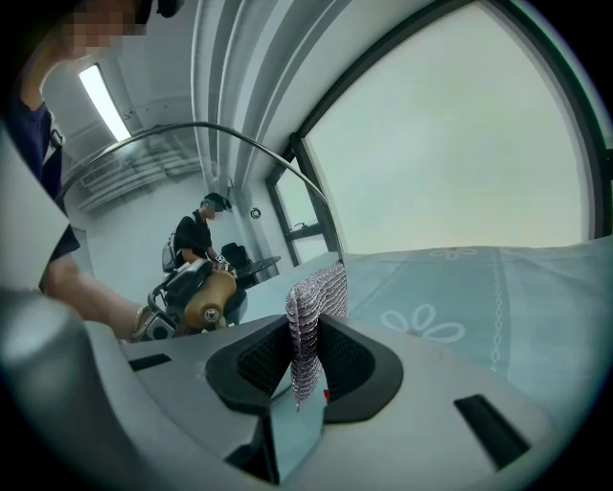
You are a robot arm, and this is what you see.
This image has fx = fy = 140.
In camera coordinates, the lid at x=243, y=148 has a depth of 54.6 inches.
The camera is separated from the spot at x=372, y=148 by 28.8 inches.
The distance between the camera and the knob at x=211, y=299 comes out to 4.5 inches.
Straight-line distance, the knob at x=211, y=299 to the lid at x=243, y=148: 71.8 inches.
